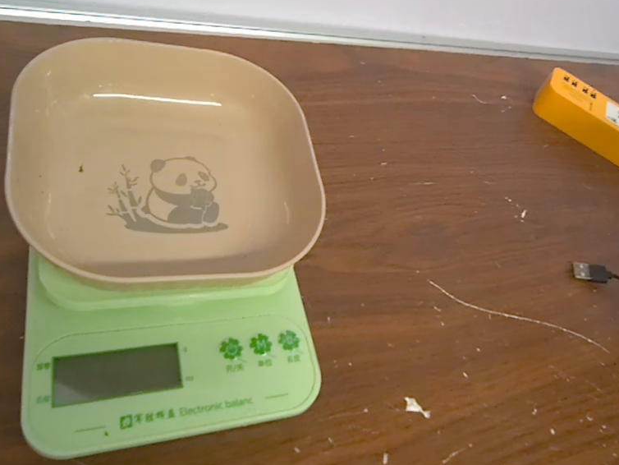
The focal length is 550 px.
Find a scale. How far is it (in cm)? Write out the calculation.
Location: (168, 387)
Endpoints: (25, 353), (318, 366)
Size in the image = √((318 − 25)² + (366 − 353)²) = 293 px
Real size ≈ 13.2 cm
Distance = focal length × real size / size in the image = 550 × 13.2 / 293 = 24.8 cm
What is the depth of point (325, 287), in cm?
34.1
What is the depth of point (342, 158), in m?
0.420
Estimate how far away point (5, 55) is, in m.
0.365
